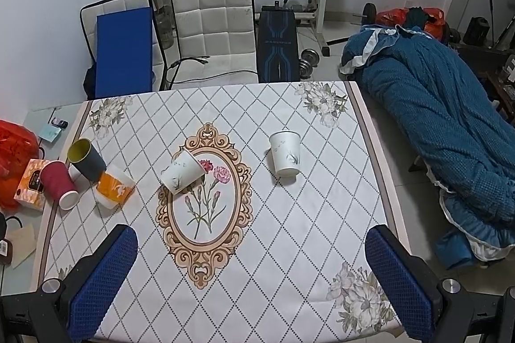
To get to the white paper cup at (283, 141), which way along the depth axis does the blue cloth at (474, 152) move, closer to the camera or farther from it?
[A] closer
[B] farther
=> A
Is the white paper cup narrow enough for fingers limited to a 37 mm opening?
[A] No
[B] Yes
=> A
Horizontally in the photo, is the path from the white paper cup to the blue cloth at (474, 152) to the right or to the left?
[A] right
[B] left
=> A
